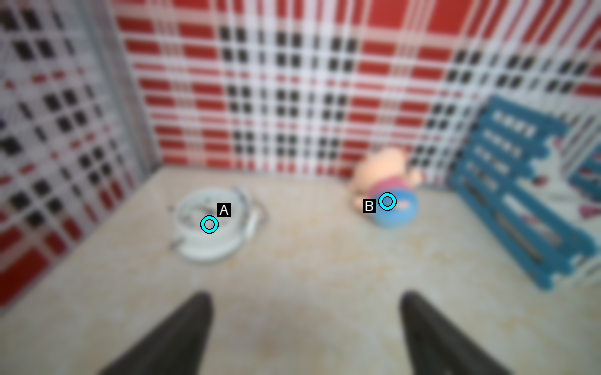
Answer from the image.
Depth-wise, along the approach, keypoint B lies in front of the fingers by 10.1 in.
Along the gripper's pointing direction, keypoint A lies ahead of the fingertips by 7.9 in.
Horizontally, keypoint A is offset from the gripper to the left.
